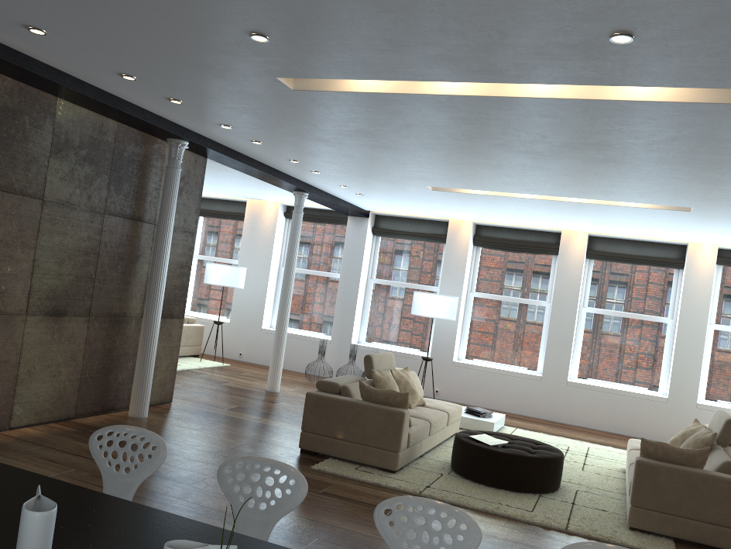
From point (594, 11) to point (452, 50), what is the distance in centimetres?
90

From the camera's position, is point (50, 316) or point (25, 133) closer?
point (25, 133)

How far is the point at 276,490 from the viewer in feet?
17.3

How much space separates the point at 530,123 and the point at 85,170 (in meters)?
4.02

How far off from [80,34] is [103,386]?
3.73m

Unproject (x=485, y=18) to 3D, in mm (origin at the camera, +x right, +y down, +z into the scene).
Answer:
(576, -1232, 3322)

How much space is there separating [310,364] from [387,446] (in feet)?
20.2

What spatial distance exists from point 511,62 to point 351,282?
27.6ft

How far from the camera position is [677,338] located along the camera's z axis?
1020 centimetres

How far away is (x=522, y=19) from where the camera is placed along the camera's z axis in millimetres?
3280

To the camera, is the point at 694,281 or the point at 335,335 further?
the point at 335,335

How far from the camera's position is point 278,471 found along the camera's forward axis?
5.79 m

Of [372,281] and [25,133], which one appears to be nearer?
[25,133]

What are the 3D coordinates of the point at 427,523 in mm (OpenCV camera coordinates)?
(237, 960, 2637)

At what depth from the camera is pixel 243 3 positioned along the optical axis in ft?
11.7

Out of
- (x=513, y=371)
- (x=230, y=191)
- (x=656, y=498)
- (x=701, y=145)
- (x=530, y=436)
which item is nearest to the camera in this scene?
(x=701, y=145)

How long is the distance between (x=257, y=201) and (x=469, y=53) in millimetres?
9423

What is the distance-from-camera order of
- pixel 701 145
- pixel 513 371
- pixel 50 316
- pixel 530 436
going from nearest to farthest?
1. pixel 701 145
2. pixel 50 316
3. pixel 530 436
4. pixel 513 371

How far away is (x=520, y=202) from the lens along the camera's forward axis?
8696 millimetres

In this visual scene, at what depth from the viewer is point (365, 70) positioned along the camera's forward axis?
435 centimetres

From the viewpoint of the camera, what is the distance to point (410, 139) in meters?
6.07

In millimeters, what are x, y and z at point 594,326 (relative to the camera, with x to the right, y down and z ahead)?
(3647, 834, 10932)

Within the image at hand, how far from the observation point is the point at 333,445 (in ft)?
21.0
